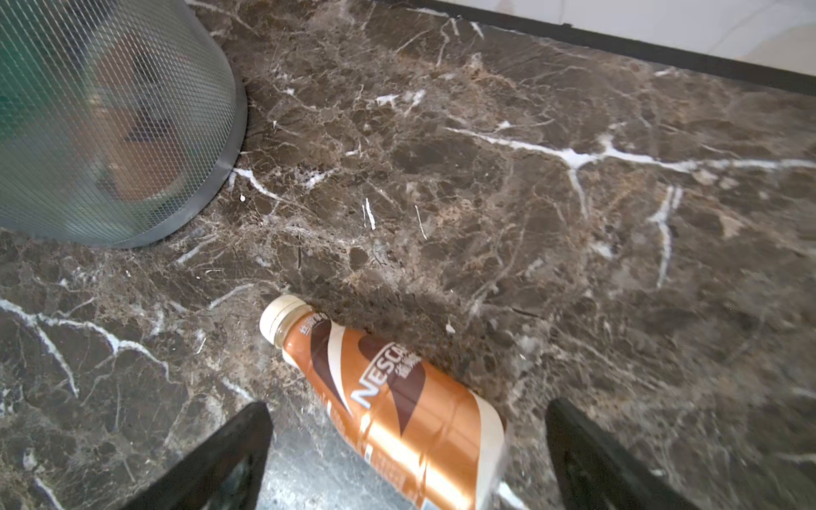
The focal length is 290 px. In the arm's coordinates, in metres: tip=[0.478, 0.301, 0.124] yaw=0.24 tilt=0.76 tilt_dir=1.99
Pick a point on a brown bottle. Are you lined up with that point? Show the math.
Brown bottle: pixel (420, 427)
Going straight down, the gripper lands at: (422, 388)
Gap right in the image ≈ -0.001 m
Gap up in the image ≈ -0.015 m
Image right, in the arm's axes = (cos(yaw), sin(yaw)) = (cos(0.24), sin(0.24)) = (0.971, 0.238)
Image up, in the arm's axes = (-sin(yaw), cos(yaw)) = (-0.238, 0.971)
Move = gap right × image right + gap up × image up = -0.001 × (0.971, 0.238) + (-0.015) × (-0.238, 0.971) = (0.003, -0.015) m
New position = tip + move = (0.478, 0.301) + (0.003, -0.015) = (0.481, 0.286) m
Distance to move = √(0.003² + (-0.015)²) = 0.015 m
Lined up (within 0.02 m)? 0.015 < 0.02, so yes
